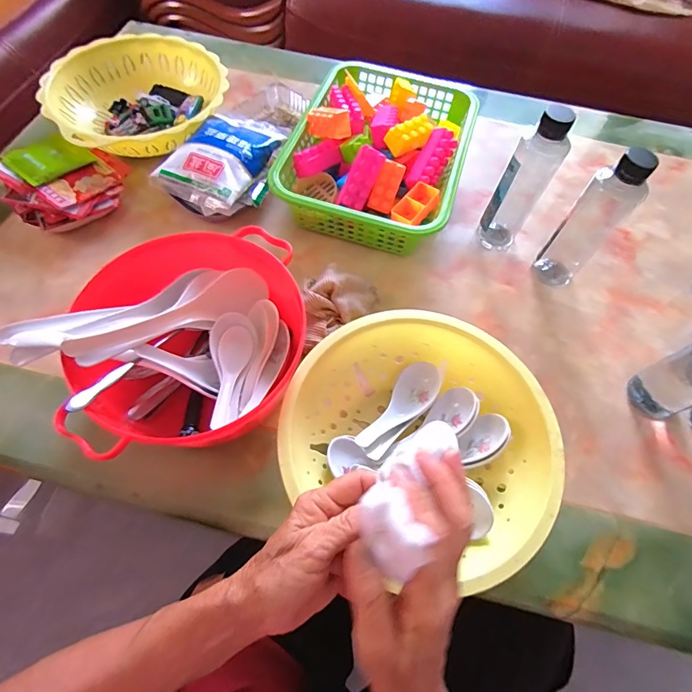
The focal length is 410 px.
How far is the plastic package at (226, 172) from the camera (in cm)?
55.1
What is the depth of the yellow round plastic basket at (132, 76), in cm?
61.3
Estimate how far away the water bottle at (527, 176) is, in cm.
49.3
